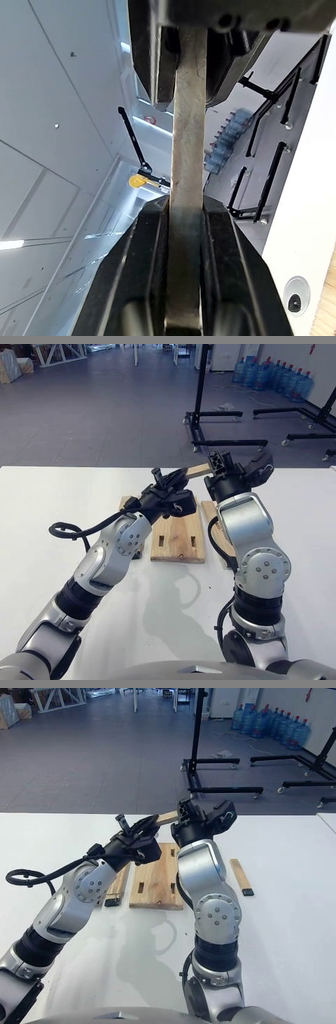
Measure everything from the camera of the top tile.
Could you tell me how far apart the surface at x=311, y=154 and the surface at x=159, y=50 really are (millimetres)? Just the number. 470
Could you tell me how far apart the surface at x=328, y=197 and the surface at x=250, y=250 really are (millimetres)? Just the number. 369
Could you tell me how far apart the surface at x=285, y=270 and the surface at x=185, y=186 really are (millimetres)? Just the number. 386
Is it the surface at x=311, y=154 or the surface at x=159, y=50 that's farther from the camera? surface at x=311, y=154
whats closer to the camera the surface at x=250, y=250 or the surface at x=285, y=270 surface at x=250, y=250
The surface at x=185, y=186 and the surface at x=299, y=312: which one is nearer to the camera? surface at x=185, y=186
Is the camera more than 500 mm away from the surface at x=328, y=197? No
